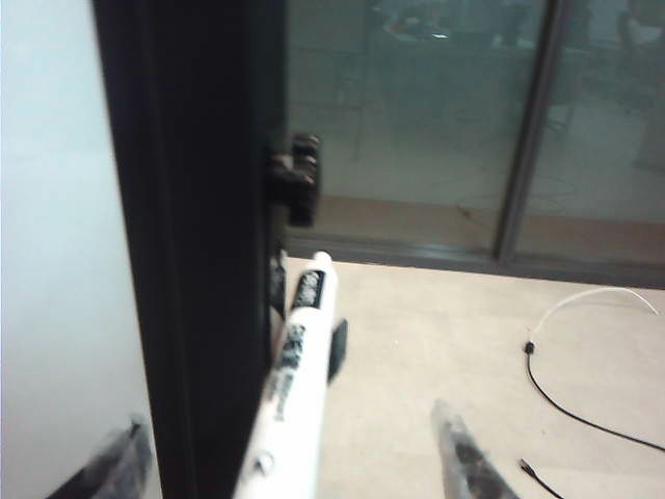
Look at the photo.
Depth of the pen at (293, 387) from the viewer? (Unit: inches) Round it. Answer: Depth: 4 inches.
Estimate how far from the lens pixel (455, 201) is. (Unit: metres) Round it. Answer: Estimated at 1.80 metres.
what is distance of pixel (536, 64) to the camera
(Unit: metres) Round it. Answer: 1.55 metres, roughly.
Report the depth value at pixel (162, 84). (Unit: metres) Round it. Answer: Roughly 0.09 metres.
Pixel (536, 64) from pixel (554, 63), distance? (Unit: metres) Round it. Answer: Just about 0.05 metres.
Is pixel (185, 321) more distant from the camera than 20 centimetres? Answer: nope
